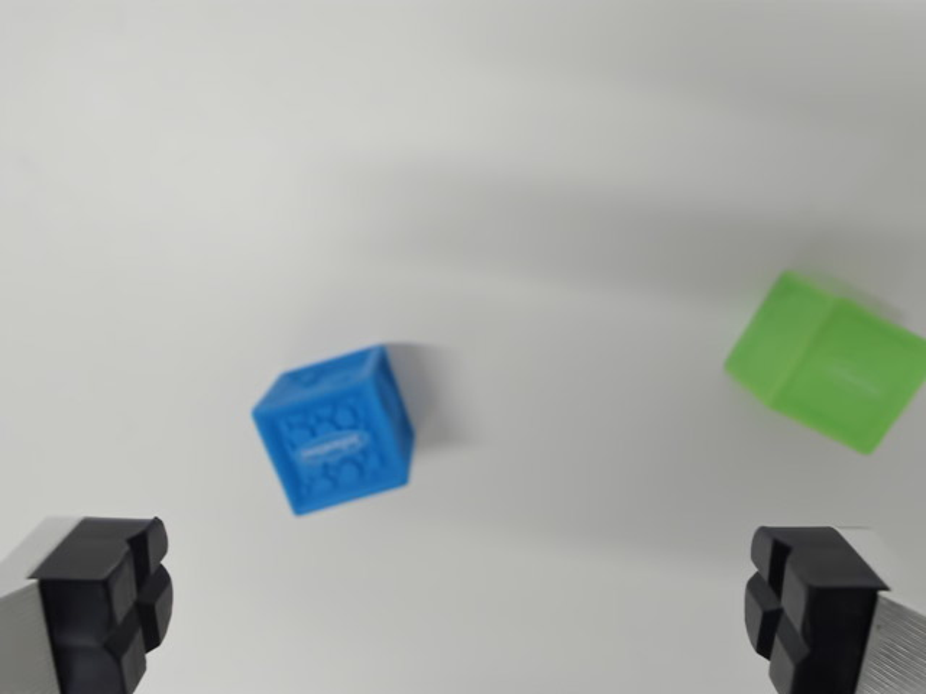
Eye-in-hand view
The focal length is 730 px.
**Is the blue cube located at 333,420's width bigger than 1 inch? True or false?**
True

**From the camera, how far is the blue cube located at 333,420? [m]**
About 0.316 metres from the camera.

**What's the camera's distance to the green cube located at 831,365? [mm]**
Depth: 309 millimetres.

